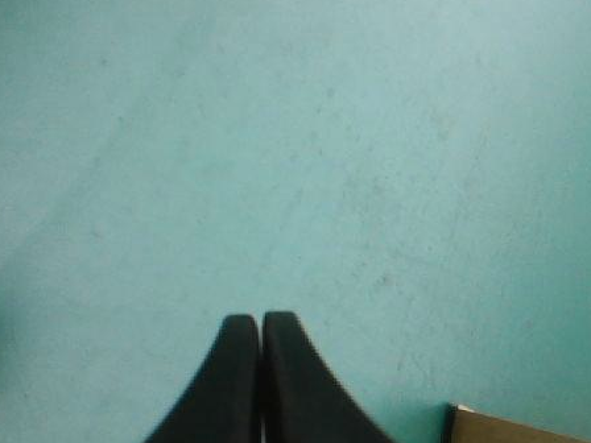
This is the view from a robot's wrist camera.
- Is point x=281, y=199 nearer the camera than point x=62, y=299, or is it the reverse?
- point x=62, y=299
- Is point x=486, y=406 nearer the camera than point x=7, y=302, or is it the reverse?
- point x=7, y=302
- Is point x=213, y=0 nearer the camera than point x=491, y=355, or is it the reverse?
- point x=213, y=0
